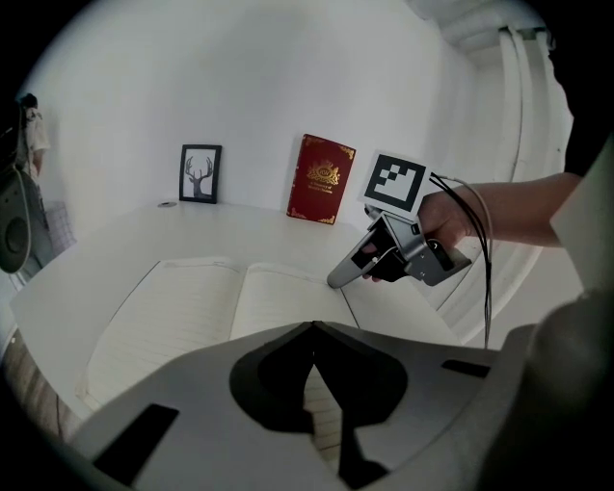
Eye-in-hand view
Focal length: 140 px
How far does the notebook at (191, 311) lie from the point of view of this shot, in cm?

12.9cm

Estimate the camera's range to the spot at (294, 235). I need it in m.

0.373m

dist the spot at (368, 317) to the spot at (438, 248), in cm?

12.7cm

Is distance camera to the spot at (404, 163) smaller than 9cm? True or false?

False

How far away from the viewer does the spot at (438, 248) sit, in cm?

13.5cm

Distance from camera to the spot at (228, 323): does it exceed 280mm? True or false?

False

